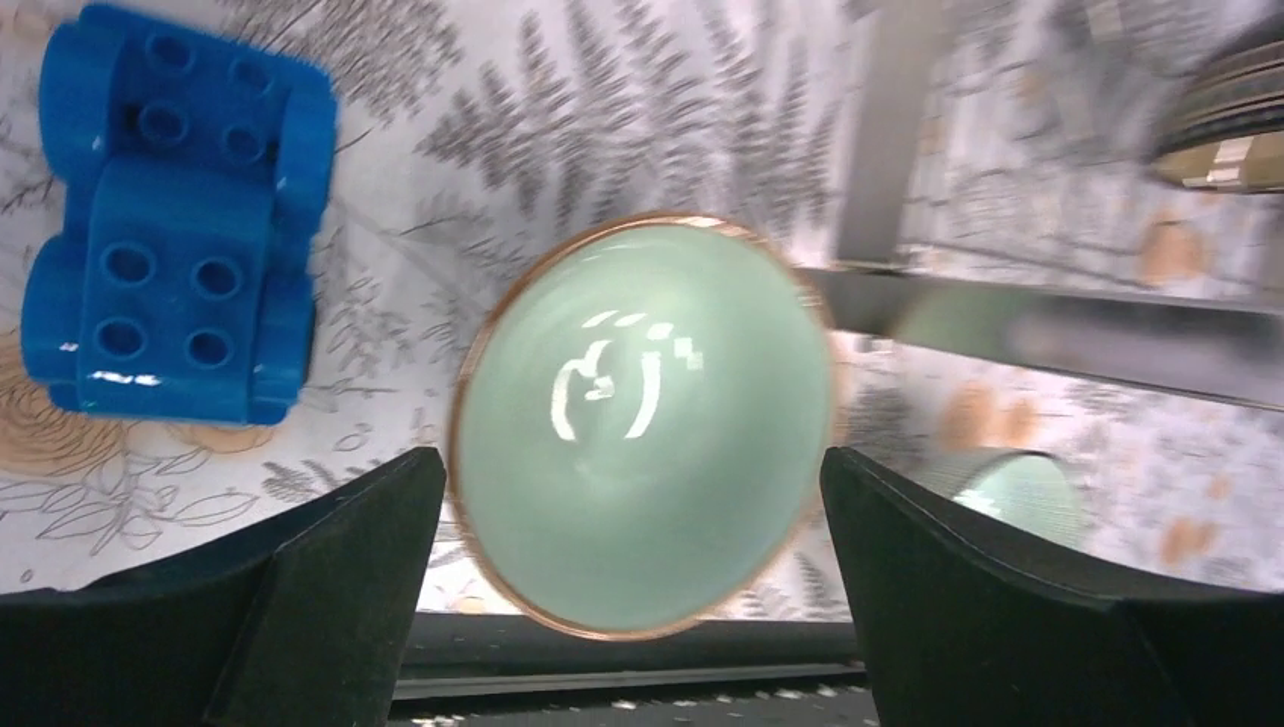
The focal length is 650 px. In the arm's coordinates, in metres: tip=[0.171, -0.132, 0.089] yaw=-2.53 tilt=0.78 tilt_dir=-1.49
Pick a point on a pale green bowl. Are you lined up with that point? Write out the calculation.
Pale green bowl: at (644, 409)
Where the gripper would land if lowered straight down: (544, 387)
Error right in the image ≈ 0.033 m
Error up in the image ≈ -0.011 m
Image right, in the arm's axes = (cos(yaw), sin(yaw)) = (cos(-2.53), sin(-2.53)) = (-0.819, -0.574)
Image up, in the arm's axes = (-sin(yaw), cos(yaw)) = (0.574, -0.819)
Move = error right × image right + error up × image up = 0.033 × (-0.819, -0.574) + (-0.011) × (0.574, -0.819) = (-0.033, -0.010) m
Goal = tip + move = (0.171, -0.132) + (-0.033, -0.010) = (0.138, -0.142) m
Length of the move = √((-0.033)² + (-0.010)²) = 0.034 m
Lined up (within 0.02 m)? 0.034 ≥ 0.02, so no
